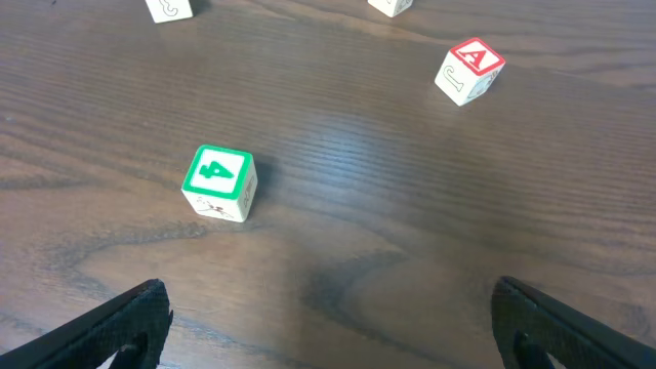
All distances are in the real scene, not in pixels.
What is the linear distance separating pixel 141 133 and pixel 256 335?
0.146 m

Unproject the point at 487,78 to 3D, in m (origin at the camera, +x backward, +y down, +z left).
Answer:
(-0.231, -0.073, -0.113)

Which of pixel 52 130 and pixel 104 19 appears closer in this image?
pixel 52 130

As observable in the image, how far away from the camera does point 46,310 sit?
16.3cm

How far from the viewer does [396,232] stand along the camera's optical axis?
0.196 metres

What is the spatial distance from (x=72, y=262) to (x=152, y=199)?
50 mm

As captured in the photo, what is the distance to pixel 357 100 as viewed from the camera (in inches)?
9.49

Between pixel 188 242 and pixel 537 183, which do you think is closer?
pixel 188 242

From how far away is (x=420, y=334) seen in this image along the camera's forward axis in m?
0.170

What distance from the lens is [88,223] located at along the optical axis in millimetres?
185

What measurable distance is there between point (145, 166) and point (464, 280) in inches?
7.91

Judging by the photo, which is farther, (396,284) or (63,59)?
(63,59)

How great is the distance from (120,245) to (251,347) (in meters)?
0.091

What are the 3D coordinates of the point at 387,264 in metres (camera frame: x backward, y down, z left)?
(-0.186, 0.046, -0.035)

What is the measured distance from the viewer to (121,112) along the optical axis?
22.2 cm

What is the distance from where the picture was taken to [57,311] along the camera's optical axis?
0.164m

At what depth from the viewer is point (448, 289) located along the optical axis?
0.182 m
